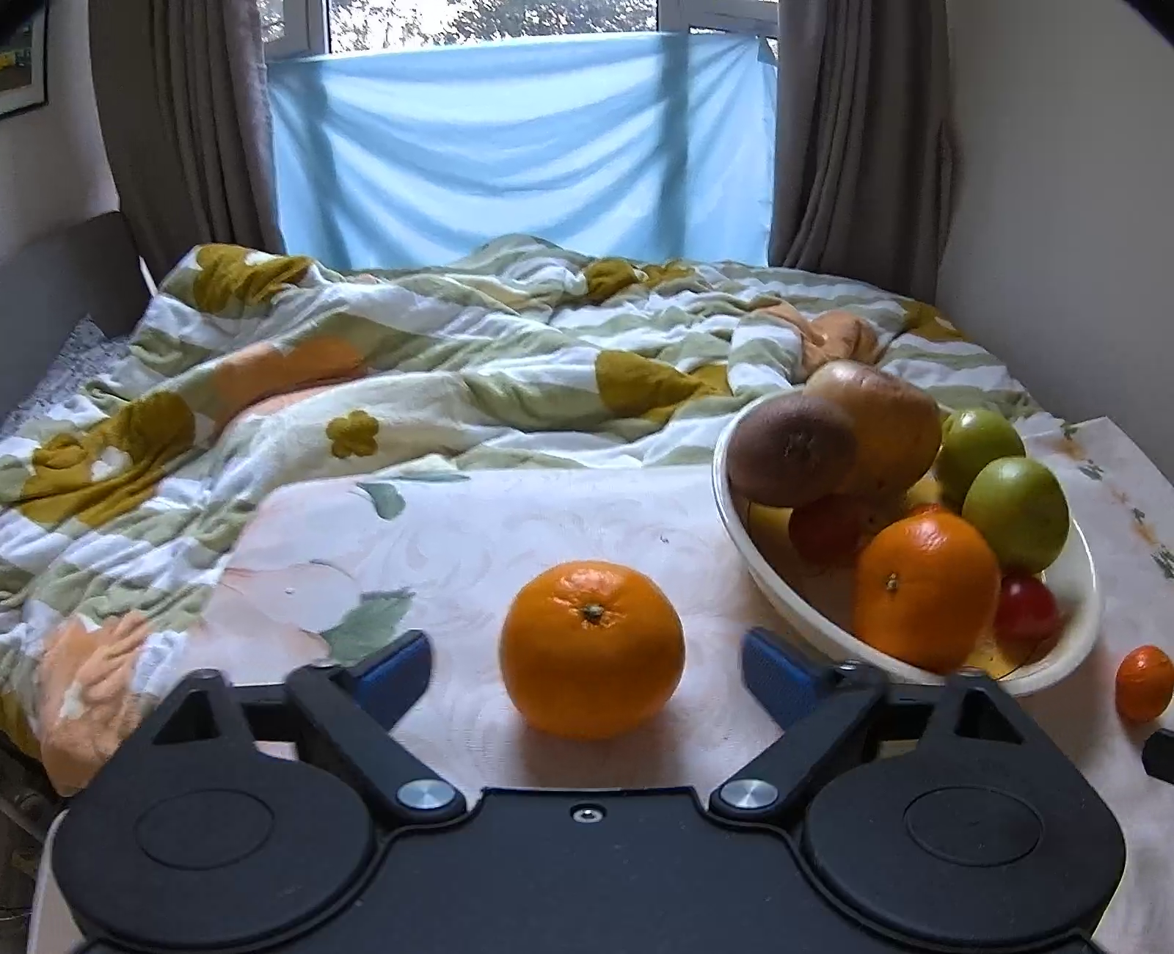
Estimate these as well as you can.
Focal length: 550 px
The arm sets a ruler down so it separates the kiwi from the orange at pixel column 593, row 641. Which side of the ruler is the kiwi on in the image, right or left?
Answer:
right
If the camera were centred on the orange at pixel column 593, row 641 and should pan to centre the kiwi, which pan direction would be an error, left or right?
Answer:
left
